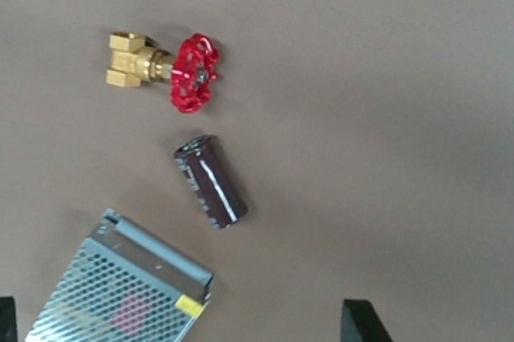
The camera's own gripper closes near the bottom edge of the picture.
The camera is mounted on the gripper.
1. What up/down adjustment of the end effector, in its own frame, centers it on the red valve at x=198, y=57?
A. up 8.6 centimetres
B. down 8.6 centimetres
A
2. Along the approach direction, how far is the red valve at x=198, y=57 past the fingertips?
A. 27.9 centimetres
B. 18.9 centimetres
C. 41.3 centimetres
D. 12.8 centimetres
B
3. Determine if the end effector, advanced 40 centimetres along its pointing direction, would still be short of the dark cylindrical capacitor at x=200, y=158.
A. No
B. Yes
A
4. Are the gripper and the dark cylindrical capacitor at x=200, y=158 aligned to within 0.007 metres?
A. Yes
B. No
B
